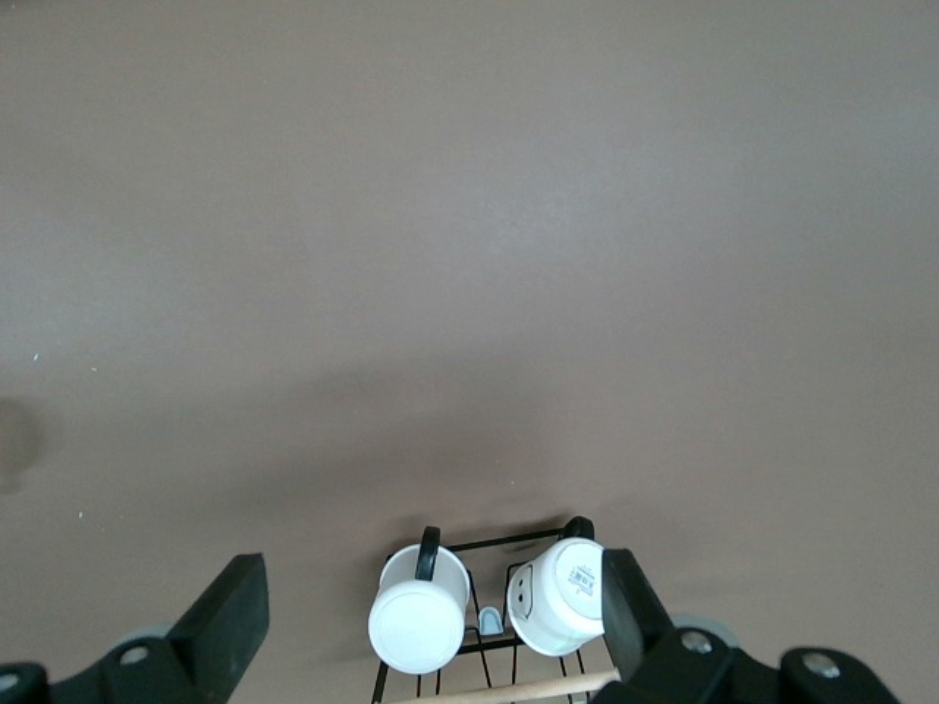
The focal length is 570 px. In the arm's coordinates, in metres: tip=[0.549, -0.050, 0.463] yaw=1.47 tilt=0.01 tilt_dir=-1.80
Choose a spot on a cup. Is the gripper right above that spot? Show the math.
Cup: pixel (418, 609)
Where the gripper would land: (462, 359)
Gap right in the picture ≈ -0.041 m
Gap up in the picture ≈ -0.209 m
Picture right, in the arm's axes = (cos(yaw), sin(yaw)) = (cos(1.47), sin(1.47)) = (0.101, 0.995)
Picture up, in the arm's axes = (-sin(yaw), cos(yaw)) = (-0.995, 0.101)
Move = gap right × picture right + gap up × picture up = -0.041 × (0.101, 0.995) + (-0.209) × (-0.995, 0.101) = (0.204, -0.062) m
Target = tip + move = (0.549, -0.050) + (0.204, -0.062) = (0.753, -0.112) m
Distance to move = √(0.204² + (-0.062)²) = 0.213 m
Lined up (within 0.02 m)? 0.213 ≥ 0.02, so no
